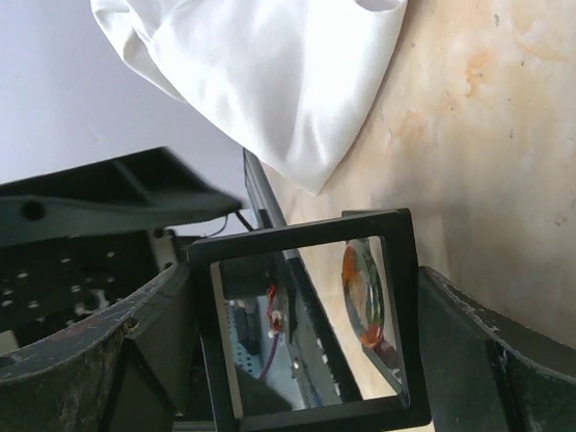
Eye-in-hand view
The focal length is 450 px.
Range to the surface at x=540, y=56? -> 4.0 inches
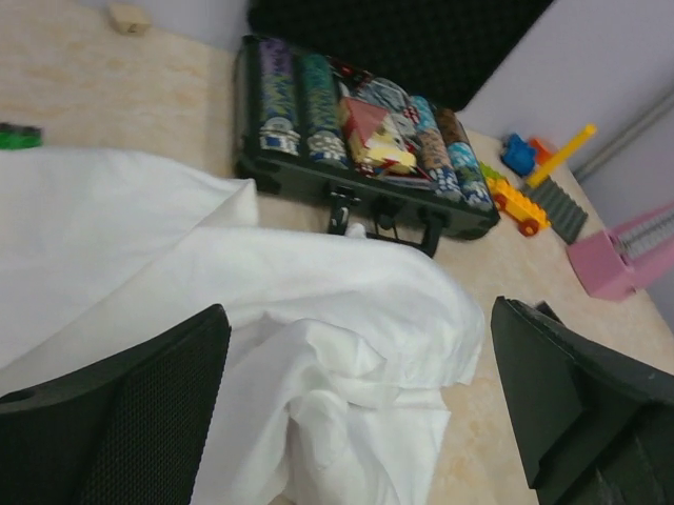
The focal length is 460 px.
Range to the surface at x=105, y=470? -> 3.1 inches
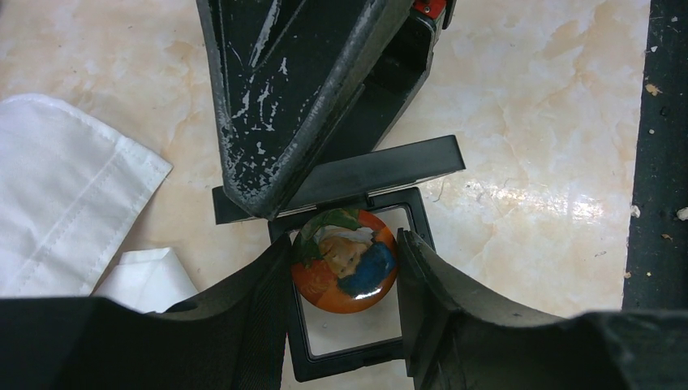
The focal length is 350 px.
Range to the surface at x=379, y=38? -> 3.2 inches
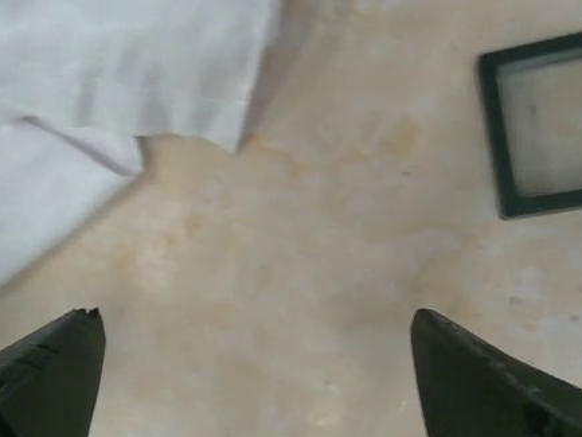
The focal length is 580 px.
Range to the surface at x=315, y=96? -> 11.3 inches
